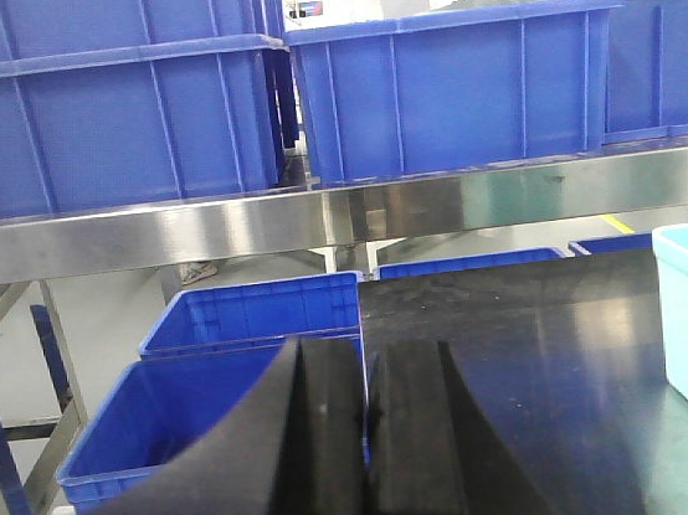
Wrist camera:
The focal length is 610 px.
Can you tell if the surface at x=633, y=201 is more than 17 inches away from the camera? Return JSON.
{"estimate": true}
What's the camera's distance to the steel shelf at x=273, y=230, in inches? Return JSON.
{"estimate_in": 24.8}
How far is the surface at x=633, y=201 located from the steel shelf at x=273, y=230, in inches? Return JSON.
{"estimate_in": 14.4}
